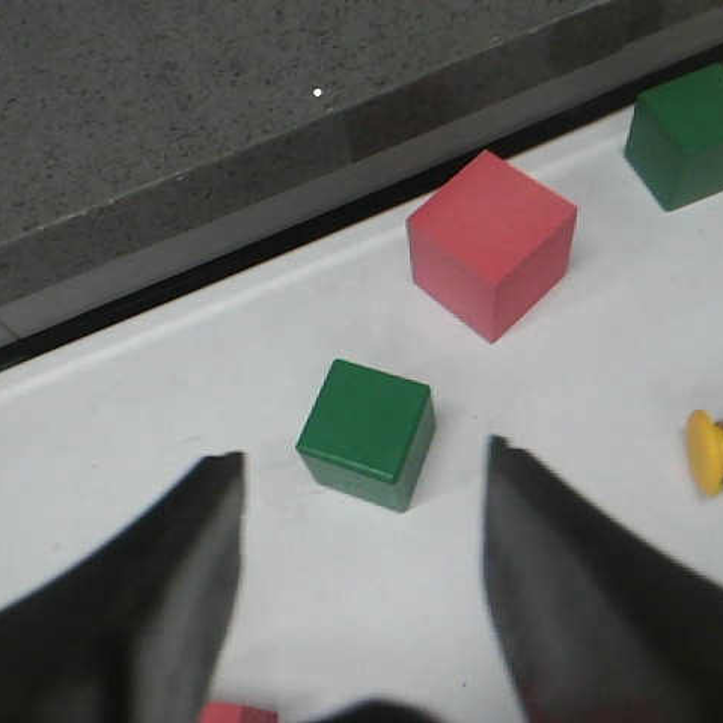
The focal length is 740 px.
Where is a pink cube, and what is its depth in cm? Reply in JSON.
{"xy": [493, 234], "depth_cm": 36.3}
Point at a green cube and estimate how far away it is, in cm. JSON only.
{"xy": [368, 430], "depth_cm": 33.4}
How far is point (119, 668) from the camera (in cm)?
7.2
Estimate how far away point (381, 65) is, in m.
0.38
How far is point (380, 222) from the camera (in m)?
0.45
